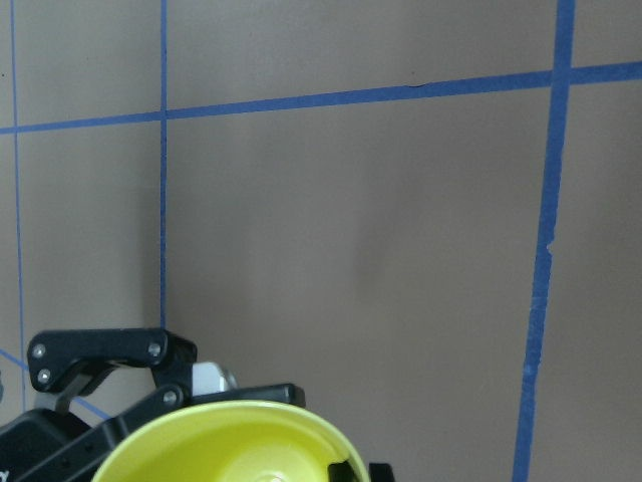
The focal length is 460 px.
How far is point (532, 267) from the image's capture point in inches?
11.74

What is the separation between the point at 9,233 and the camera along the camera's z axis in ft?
2.57

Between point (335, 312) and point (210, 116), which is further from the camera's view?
point (210, 116)

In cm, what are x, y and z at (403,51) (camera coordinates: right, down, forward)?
(6.1, -13.8, 34.0)

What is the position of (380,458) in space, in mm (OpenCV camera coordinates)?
(48, 178, 376)

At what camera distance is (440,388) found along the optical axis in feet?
1.12

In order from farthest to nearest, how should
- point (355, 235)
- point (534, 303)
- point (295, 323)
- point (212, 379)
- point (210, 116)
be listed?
point (210, 116)
point (295, 323)
point (355, 235)
point (534, 303)
point (212, 379)

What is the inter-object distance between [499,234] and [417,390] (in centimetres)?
13.4

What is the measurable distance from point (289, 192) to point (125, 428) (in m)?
0.26

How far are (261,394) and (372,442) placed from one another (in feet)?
0.74

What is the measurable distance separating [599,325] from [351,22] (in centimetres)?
27.8

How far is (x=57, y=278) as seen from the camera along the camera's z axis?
2.264 feet

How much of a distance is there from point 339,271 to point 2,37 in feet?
2.40

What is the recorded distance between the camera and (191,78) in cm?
48.1

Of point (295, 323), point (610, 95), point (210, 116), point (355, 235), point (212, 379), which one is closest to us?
point (212, 379)

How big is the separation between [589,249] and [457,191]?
3.51 inches

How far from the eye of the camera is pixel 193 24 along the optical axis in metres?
0.47

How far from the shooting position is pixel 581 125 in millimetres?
276

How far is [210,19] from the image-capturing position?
1.501ft

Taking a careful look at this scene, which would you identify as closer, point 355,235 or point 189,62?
point 355,235

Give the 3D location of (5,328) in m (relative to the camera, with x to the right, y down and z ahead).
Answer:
(-0.564, 0.160, 0.824)

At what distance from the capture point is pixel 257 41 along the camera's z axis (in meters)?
0.42

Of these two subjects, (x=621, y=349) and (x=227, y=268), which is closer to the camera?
(x=621, y=349)
